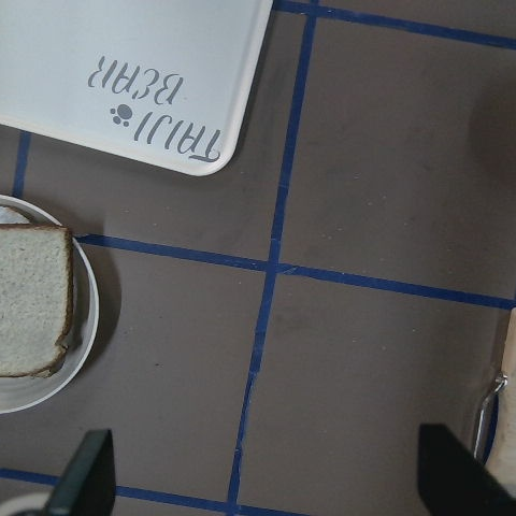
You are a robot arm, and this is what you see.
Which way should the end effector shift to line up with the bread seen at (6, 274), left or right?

Left.

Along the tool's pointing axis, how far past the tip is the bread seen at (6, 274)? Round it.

Around 27 cm.

